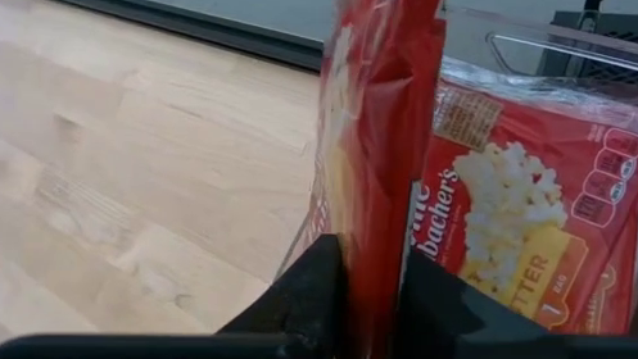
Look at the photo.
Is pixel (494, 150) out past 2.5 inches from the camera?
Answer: yes
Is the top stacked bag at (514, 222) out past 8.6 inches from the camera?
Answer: no
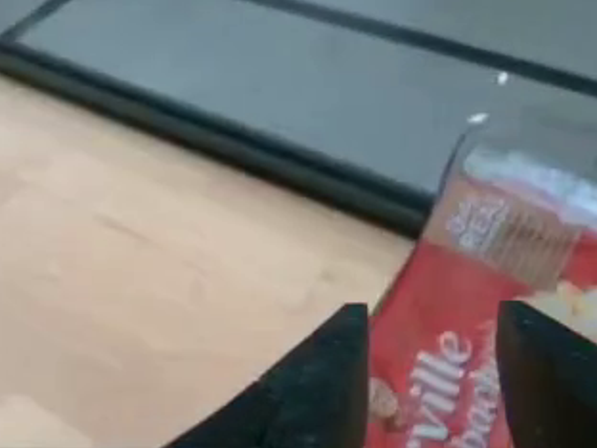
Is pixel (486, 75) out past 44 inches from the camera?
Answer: yes
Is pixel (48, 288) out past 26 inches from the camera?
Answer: no
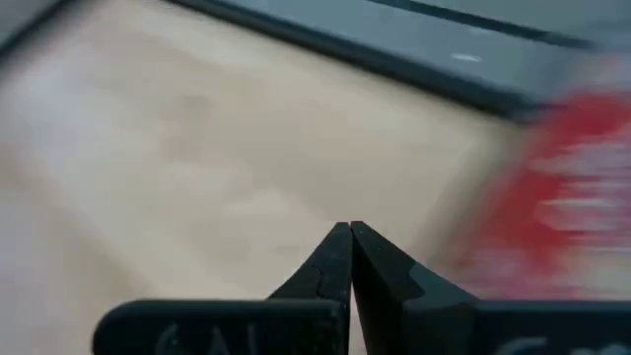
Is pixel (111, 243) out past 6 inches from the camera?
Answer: yes
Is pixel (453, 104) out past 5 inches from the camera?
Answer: yes
